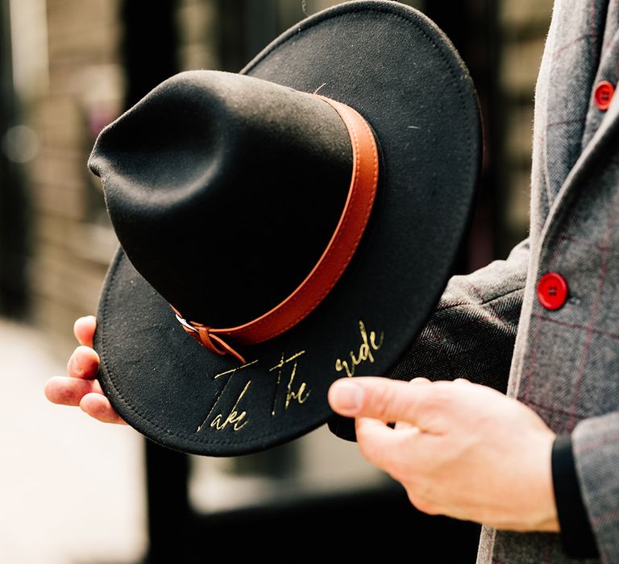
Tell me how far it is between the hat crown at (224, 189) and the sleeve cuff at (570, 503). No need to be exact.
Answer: They're about 11 inches apart.
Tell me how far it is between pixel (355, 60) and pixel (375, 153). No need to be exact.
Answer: They're about 4 inches apart.
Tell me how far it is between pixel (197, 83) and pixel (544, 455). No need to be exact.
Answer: They're about 13 inches apart.
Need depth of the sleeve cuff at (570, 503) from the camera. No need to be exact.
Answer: Around 29 inches.
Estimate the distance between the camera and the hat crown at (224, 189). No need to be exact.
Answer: Depth: 32 inches.
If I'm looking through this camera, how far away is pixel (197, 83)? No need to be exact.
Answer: 33 inches.
